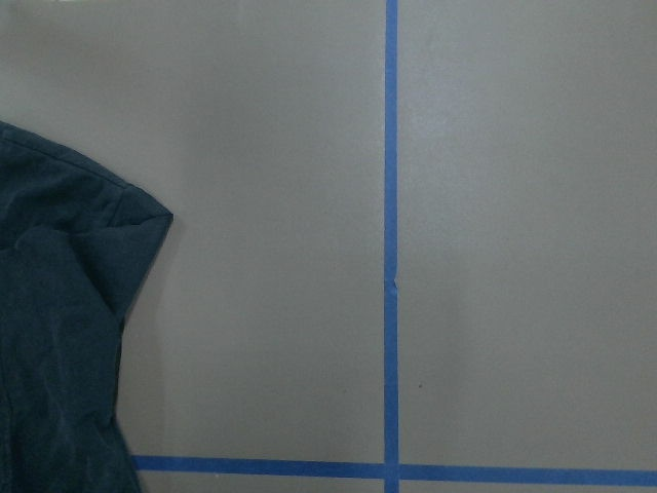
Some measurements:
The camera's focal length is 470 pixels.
### Compare pixel (x=323, y=99) with pixel (x=192, y=389): which one is closer to the camera?
A. pixel (x=323, y=99) B. pixel (x=192, y=389)
B.

### Please give distance of pixel (x=121, y=350) from pixel (x=323, y=99).
A. 5.0cm B. 8.7cm C. 15.0cm D. 26.0cm
D.

### How far does the camera sit from pixel (x=121, y=350)?
A. 67.0cm B. 123.6cm C. 36.3cm
C.

### Find the distance between pixel (x=47, y=179) and the camera.
A. 19.5cm B. 9.6cm C. 39.8cm D. 81.2cm
C.

### Which is farther out, pixel (x=276, y=71) or pixel (x=155, y=364)?
A. pixel (x=276, y=71) B. pixel (x=155, y=364)
A.

### What's the depth of pixel (x=83, y=258) in this frame?
A. 165.1cm B. 37.2cm C. 78.4cm D. 348.0cm
B.

### Measure pixel (x=83, y=258) to pixel (x=47, y=179), straight line.
A. 5.8cm B. 2.8cm C. 4.1cm D. 8.4cm
D.

